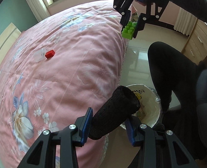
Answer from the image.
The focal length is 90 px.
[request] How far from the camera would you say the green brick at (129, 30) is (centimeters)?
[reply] approximately 14.9 cm
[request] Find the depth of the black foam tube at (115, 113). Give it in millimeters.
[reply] approximately 87 mm
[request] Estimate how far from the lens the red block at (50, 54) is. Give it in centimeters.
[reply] approximately 30.4 cm
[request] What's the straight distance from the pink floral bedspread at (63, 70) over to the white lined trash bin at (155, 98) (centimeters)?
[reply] approximately 41.5 cm
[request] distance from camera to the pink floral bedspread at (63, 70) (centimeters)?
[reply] approximately 24.7 cm
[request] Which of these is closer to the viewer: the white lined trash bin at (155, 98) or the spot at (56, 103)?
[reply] the spot at (56, 103)
